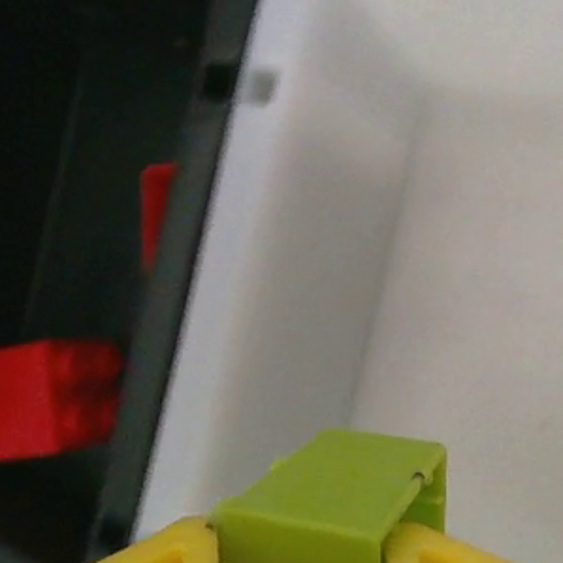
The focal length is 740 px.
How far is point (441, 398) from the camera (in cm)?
19.3
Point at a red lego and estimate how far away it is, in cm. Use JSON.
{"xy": [40, 398], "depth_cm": 21.0}
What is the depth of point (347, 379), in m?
0.19
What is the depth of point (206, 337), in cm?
13.7
